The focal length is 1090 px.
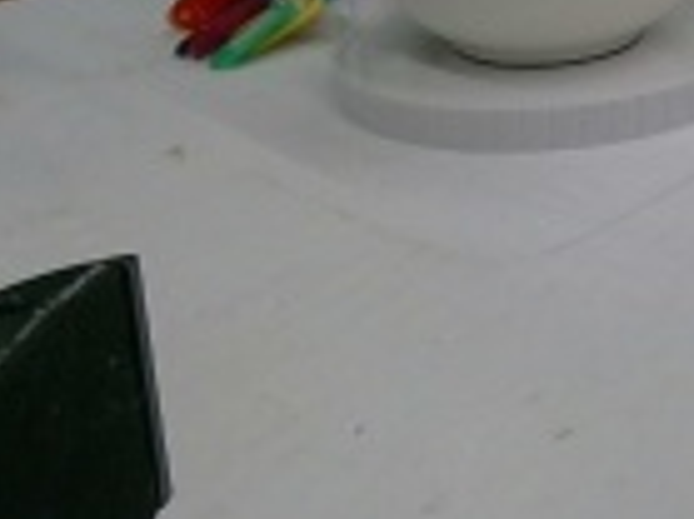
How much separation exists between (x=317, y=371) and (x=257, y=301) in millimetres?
43

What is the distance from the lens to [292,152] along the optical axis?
1.274 feet

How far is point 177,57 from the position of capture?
51.6cm

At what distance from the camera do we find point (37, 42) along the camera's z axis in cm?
57.3

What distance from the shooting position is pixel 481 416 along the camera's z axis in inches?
9.12

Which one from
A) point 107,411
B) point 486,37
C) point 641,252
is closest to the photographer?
point 107,411

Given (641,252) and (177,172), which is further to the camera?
(177,172)

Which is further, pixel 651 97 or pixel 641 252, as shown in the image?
pixel 651 97

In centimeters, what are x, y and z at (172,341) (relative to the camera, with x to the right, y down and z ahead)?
(-4.2, 2.1, 28.4)

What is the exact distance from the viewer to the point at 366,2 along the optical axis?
0.499 meters

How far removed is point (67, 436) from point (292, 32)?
445mm

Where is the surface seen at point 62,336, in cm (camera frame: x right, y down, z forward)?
(-2.0, 0.6, 8.3)

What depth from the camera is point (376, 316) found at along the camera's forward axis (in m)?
0.278

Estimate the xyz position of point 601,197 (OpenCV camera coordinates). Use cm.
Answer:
(7.6, -1.9, 31.7)

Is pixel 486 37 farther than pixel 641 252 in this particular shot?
Yes

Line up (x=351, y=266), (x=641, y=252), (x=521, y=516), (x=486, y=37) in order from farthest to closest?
1. (x=486, y=37)
2. (x=351, y=266)
3. (x=641, y=252)
4. (x=521, y=516)

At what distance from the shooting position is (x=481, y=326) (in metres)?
0.264

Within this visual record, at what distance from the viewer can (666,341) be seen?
0.244 m

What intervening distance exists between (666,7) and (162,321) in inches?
8.27

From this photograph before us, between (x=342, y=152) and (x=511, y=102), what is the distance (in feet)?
0.202

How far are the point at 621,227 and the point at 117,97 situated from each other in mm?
253

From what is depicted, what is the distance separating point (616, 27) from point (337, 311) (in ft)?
0.529

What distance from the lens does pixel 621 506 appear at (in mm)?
199
